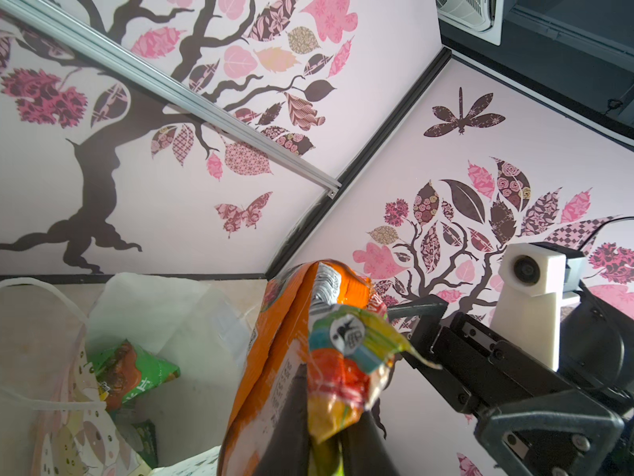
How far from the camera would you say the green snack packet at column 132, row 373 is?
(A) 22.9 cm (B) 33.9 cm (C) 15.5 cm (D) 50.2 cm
(B)
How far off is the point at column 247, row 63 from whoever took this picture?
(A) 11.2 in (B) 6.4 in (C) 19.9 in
(C)
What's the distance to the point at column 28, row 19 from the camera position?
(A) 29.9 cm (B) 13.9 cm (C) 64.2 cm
(A)
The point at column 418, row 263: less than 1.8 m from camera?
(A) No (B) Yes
(B)
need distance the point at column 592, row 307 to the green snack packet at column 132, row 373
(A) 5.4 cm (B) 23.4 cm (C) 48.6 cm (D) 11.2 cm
(C)
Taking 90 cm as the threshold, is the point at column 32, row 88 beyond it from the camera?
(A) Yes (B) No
(B)
